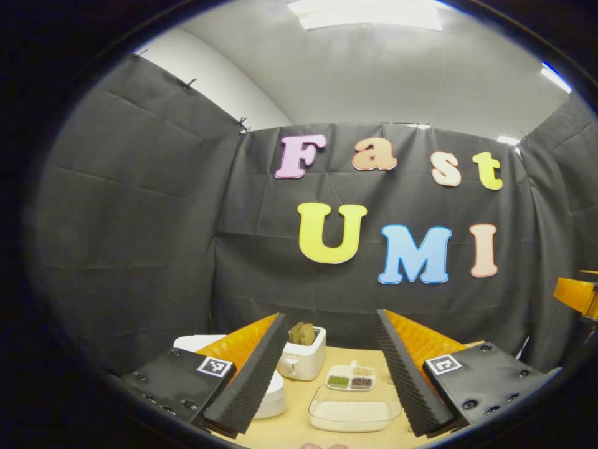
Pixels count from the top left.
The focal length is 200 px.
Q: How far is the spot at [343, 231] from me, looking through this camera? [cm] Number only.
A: 97.8
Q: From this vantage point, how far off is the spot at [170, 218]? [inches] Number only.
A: 36.8
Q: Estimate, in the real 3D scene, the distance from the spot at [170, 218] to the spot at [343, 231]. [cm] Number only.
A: 94.3
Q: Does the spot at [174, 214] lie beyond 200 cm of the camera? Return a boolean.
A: False
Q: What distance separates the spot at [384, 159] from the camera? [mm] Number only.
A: 981
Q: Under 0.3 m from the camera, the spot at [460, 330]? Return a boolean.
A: False
